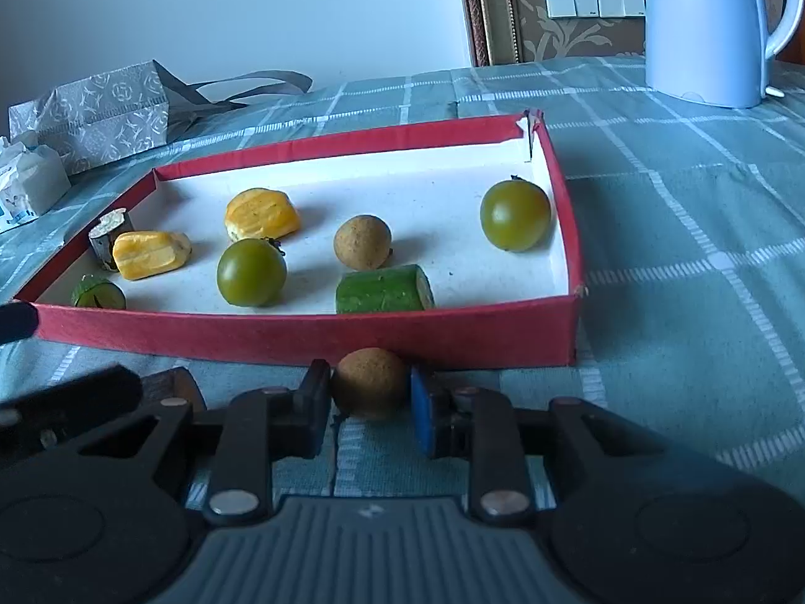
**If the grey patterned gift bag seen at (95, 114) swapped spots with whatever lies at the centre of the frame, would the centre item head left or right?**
left

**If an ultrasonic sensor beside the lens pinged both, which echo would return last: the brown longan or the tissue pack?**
the tissue pack

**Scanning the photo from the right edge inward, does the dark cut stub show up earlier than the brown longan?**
no

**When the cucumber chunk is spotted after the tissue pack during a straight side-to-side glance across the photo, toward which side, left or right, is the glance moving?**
right

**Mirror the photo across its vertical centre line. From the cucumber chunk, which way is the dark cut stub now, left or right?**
right

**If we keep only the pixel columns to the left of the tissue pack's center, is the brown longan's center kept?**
no

